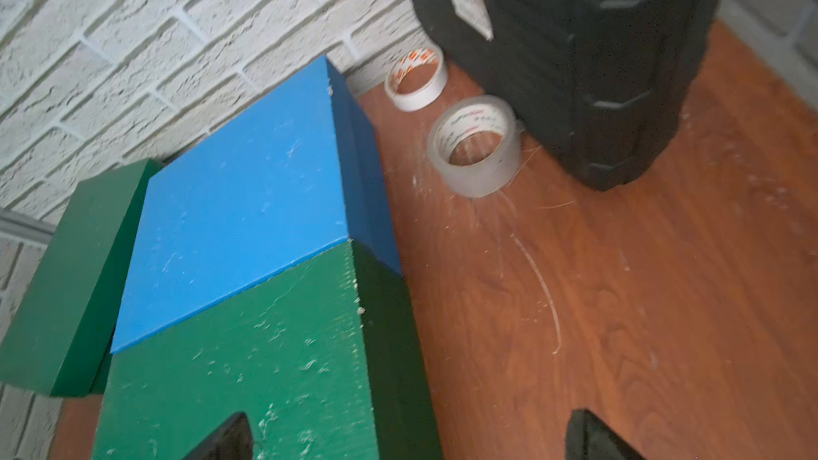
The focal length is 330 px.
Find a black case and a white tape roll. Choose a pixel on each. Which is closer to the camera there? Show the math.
Black case: at (590, 59), depth ≈ 18.8 cm
White tape roll: at (484, 113), depth ≈ 37.1 cm
Depths: 18.8 < 37.1
Closer to the camera: black case
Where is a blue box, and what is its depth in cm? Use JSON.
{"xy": [275, 189], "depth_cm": 34.7}
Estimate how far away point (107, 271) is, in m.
0.490
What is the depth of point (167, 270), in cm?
38.3
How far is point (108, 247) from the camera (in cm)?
49.8
